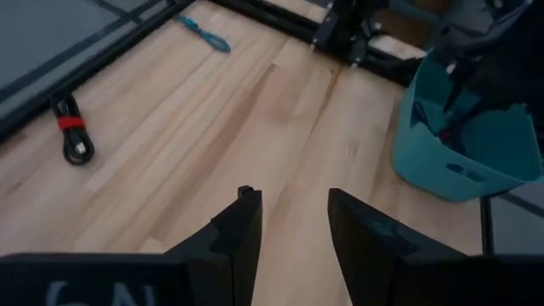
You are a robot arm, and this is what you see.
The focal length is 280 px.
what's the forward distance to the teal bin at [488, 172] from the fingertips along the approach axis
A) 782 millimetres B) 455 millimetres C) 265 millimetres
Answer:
C) 265 millimetres
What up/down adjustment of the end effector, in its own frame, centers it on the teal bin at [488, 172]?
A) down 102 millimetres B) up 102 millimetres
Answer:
A) down 102 millimetres
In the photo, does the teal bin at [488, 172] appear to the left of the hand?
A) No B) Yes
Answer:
A) No
